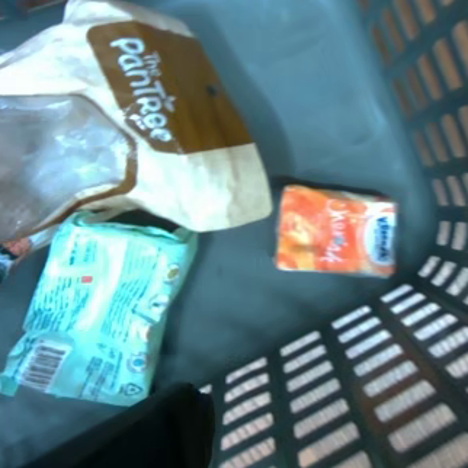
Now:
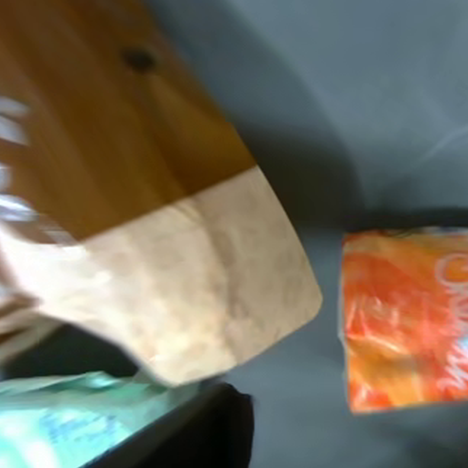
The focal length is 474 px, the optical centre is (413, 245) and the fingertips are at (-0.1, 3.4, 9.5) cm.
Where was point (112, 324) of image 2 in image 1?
[182, 196]
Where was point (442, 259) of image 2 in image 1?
[330, 200]
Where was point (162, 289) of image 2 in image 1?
[210, 182]
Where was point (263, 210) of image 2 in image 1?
[253, 161]
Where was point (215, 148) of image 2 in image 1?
[238, 131]
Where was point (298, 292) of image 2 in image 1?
[262, 202]
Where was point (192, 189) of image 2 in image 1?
[228, 145]
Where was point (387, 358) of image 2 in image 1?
[298, 244]
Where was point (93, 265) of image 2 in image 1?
[187, 165]
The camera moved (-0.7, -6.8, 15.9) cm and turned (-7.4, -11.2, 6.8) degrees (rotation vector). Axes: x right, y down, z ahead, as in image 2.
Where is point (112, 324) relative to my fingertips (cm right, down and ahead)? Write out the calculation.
In image 1: (182, 196)
Lens distortion: small
Corrected for the turn = (182, 196) rotated by (7.4, 11.2, -6.8) degrees = (278, 160)
Disparity in x = 278 - 112 = 166 px
Pixels from centre = 278 - 413 = -135 px
Depth = (focal length * move right - pixels from centre * move ahead) / disparity = (474 * (-0.7) - (-135) * 15.9) / 166 = (-331.8 - (-2146.5)) / 166 = 1814.7 / 166 = 10.9 cm
Right of the camera = (x - centre x) * depth / focal length = (112 - 413) * 10.9 / 474 = -6.9 cm
Down from the camera = (y - centre y) * depth / focal length = (324 - 245) * 10.9 / 474 = 1.8 cm
From the fingertips = (right, down, depth) - fingertips = (-6.9, 1.8, 10.9) - (-0.1, 3.4, 9.5) = (-6.8, -1.6, 1.4) cm
Would closing now pinch that exact spot? no
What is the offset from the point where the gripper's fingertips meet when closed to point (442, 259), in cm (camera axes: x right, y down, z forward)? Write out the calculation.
In image 1: (330, 200)
Lens distortion: small
Corrected for the turn = (330, 200) rotated by (7.4, 11.2, -6.8) degrees = (414, 143)
Disparity in y = 143 - 259 = -116 px
Pixels from centre = 143 - 245 = -102 px
Depth = (focal length * move down - pixels from centre * move ahead) / disparity = (474 * (-6.8) - (-102) * 15.9) / (-116) = (-3223.2 - (-1621.8)) / (-116) = -1601.4 / (-116) = 13.8 cm
Right of the camera = (x - centre x) * depth / focal length = (442 - 413) * 13.8 / 474 = 0.8 cm
Down from the camera = (y - centre y) * depth / focal length = (259 - 245) * 13.8 / 474 = 0.4 cm
From the fingertips = (right, down, depth) - fingertips = (0.8, 0.4, 13.8) - (-0.1, 3.4, 9.5) = (0.9, -3.0, 4.3) cm
Would closing now pinch that exact spot? no
